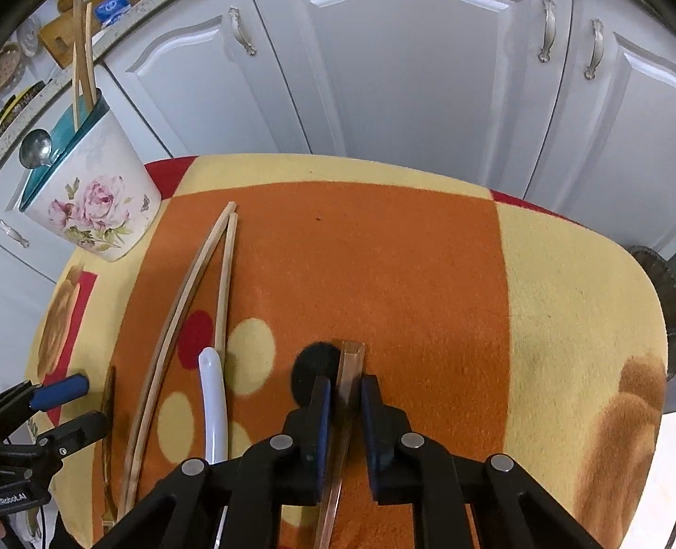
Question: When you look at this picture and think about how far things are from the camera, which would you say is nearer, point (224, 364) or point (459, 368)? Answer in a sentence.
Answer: Pretty sure it's point (459, 368).

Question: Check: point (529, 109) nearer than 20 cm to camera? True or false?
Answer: false

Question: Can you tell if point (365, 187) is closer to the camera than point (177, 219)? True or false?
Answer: true

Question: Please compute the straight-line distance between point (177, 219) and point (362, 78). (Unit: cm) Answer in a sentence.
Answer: My estimate is 36.8 cm.

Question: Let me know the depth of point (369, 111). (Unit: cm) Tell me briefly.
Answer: About 45.0 cm.

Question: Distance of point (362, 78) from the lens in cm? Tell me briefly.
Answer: About 39.1 cm.

